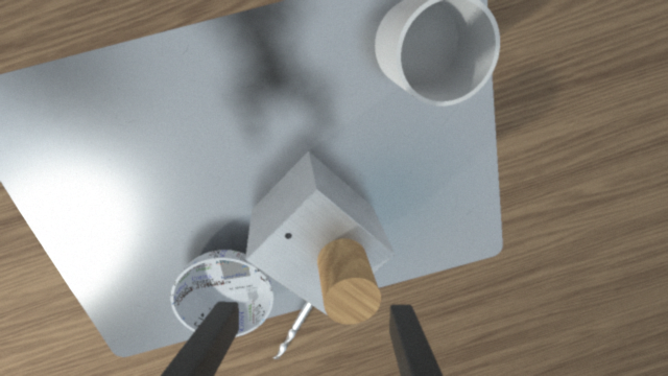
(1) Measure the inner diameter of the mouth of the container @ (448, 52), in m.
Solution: 0.051
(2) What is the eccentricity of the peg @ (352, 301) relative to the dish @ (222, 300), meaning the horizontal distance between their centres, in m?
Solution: 0.095
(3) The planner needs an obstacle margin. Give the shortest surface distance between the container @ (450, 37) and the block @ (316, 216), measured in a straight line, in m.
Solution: 0.071
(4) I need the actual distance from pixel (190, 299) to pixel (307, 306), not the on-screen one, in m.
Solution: 0.090
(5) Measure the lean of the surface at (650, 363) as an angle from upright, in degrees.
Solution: 90
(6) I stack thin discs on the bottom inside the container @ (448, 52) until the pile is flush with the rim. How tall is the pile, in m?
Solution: 0.047
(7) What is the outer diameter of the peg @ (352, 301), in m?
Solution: 0.030
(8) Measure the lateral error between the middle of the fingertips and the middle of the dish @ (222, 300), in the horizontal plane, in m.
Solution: 0.091
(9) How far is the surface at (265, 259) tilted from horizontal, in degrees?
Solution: 0
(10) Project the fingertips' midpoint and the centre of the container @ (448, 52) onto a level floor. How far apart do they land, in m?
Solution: 0.125
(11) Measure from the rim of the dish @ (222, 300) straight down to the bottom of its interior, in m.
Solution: 0.022
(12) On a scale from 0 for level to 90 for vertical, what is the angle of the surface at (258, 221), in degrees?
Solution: 90
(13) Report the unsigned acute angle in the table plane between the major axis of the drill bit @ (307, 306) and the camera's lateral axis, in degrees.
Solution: 61
